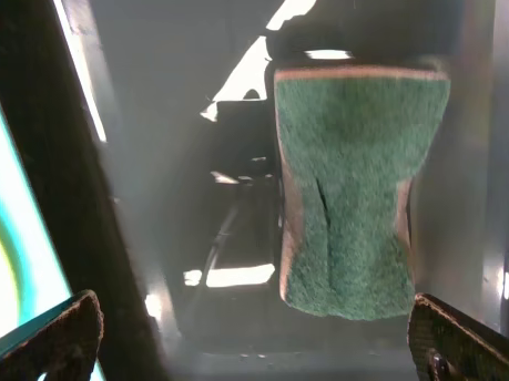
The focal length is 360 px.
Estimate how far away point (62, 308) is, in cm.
8.0
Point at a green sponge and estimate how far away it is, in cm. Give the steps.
Location: (350, 193)
Opposite edges: (340, 316), (363, 64)
Apparent span = sqrt((363 - 340)**2 + (316 - 64)**2) = 253 px
True span ~ 9.1 cm
Distance from the camera = focal length * true span / apparent span = 360 * 9.1 / 253 = 12.9 cm
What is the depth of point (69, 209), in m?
0.142
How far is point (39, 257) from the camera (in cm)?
18.4
